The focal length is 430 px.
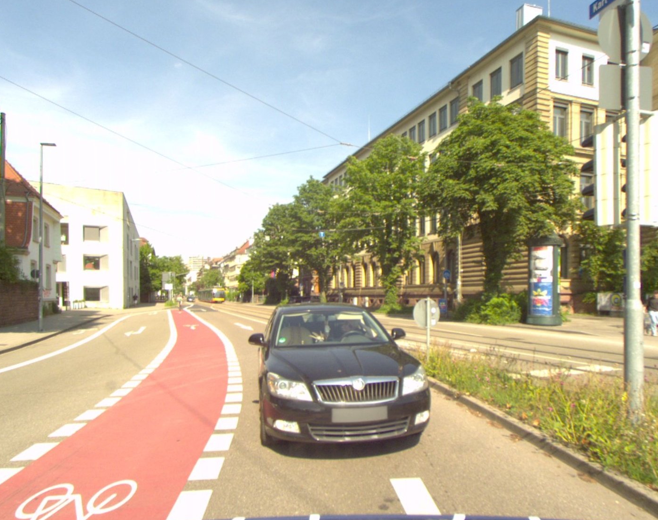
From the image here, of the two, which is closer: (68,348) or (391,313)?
(68,348)

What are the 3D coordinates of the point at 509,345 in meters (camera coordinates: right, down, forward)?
(5.81, 2.79, 13.83)

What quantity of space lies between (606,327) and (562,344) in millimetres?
8669

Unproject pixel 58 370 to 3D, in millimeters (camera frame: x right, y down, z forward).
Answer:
(-6688, 2723, 10094)

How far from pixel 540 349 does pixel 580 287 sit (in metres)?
20.2

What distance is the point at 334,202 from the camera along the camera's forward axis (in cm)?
3970

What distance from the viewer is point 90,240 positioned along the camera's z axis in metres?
48.4

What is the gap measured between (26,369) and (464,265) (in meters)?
31.4

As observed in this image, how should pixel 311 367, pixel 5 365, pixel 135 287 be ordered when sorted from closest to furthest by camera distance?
1. pixel 311 367
2. pixel 5 365
3. pixel 135 287

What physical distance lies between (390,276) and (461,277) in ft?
18.7

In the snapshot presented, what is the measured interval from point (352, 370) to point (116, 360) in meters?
9.64

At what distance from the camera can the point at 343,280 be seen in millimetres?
59629

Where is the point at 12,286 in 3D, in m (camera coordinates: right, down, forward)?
(-16.72, 1.44, 22.00)

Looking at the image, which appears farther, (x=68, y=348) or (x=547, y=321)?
(x=547, y=321)

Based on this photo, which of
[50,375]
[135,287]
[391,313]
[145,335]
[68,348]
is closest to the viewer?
[50,375]

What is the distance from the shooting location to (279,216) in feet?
212

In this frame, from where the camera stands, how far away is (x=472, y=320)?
2476cm

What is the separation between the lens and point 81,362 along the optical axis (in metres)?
11.4

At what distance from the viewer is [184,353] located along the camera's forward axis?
12.5m

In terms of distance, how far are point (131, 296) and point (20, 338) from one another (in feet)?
146

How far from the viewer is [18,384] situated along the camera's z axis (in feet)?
27.7

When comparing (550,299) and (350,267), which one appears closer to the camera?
(550,299)

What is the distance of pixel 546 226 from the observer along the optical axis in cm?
2126
